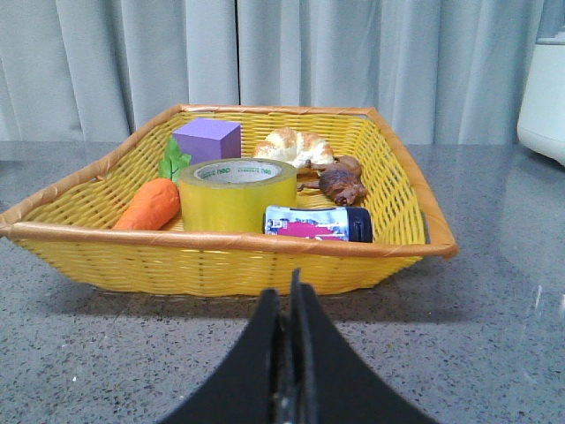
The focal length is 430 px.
Prompt: aligned with the croissant within 3 centimetres? Reply YES or NO.
Response: NO.

Prompt: teleop check: sideways distance from claw to the purple block? In cm, please. A rough figure will do.
Response: 9 centimetres left.

Prompt: Left or right of the gripper: the toy carrot?
Response: Left.

Prompt: sideways move needed to align with the small can? In cm, please. A rough figure will do.
Response: 2 centimetres right.

Prompt: Find: distance between gripper tips and the yellow basket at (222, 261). In cm, please. A rough figure will do.
Response: About 16 centimetres.

